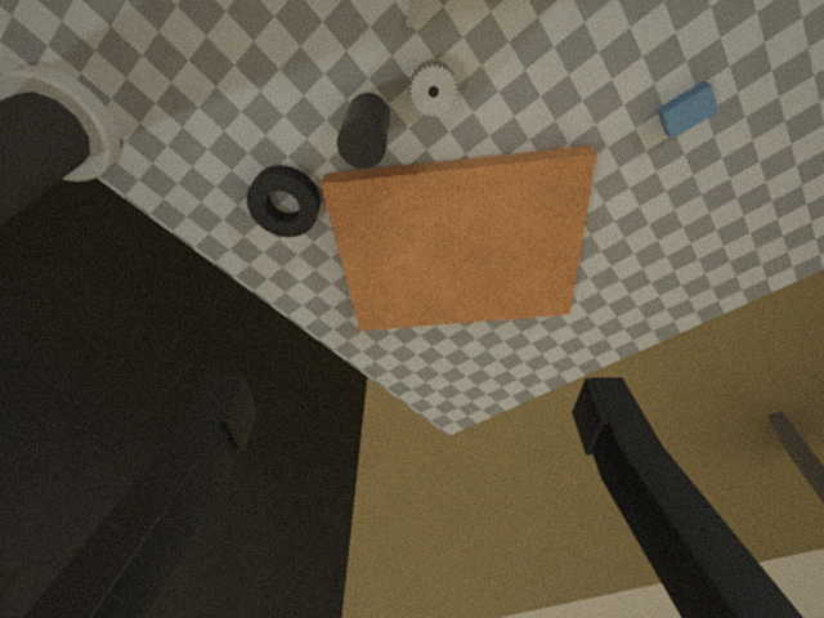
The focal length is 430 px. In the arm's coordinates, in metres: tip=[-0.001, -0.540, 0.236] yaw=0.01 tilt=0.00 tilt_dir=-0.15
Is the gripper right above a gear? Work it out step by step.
Gear: at (433, 97)
Going straight down, the gripper lands at: (414, 96)
Gap right in the picture ≈ 0.014 m
Gap up in the picture ≈ -0.001 m
Picture right, in the arm's axes = (cos(yaw), sin(yaw)) = (cos(0.01), sin(0.01)) = (1.000, 0.010)
Picture up, in the arm's axes = (-sin(yaw), cos(yaw)) = (-0.010, 1.000)
Move = gap right × picture right + gap up × picture up = 0.014 × (1.000, 0.010) + (-0.001) × (-0.010, 1.000) = (0.014, -0.001) m
Goal = tip + move = (-0.001, -0.540) + (0.014, -0.001) = (0.013, -0.541) m
Distance to move = √(0.014² + (-0.001)²) = 0.014 m
Lined up (within 0.02 m)? 0.014 < 0.02, so yes
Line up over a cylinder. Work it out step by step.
Cylinder: at (365, 131)
Going straight down, the gripper lands at: (414, 96)
Gap right in the picture ≈ -0.036 m
Gap up in the picture ≈ -0.012 m
Picture right, in the arm's axes = (cos(yaw), sin(yaw)) = (cos(0.01), sin(0.01)) = (1.000, 0.010)
Picture up, in the arm's axes = (-sin(yaw), cos(yaw)) = (-0.010, 1.000)
Move = gap right × picture right + gap up × picture up = -0.036 × (1.000, 0.010) + (-0.012) × (-0.010, 1.000) = (-0.036, -0.012) m
Goal = tip + move = (-0.001, -0.540) + (-0.036, -0.012) = (-0.037, -0.552) m
Distance to move = √((-0.036)² + (-0.012)²) = 0.038 m
Lined up before the move (within 0.02 m)? 0.038 ≥ 0.02, so no
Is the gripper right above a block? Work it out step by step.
Block: at (688, 110)
Going straight down, the gripper lands at: (414, 96)
Gap right in the picture ≈ 0.223 m
Gap up in the picture ≈ -0.013 m
Picture right, in the arm's axes = (cos(yaw), sin(yaw)) = (cos(0.01), sin(0.01)) = (1.000, 0.010)
Picture up, in the arm's axes = (-sin(yaw), cos(yaw)) = (-0.010, 1.000)
Move = gap right × picture right + gap up × picture up = 0.223 × (1.000, 0.010) + (-0.013) × (-0.010, 1.000) = (0.223, -0.011) m
Goal = tip + move = (-0.001, -0.540) + (0.223, -0.011) = (0.222, -0.551) m
Distance to move = √(0.223² + (-0.011)²) = 0.223 m
Lined up (within 0.02 m)? 0.223 ≥ 0.02, so no
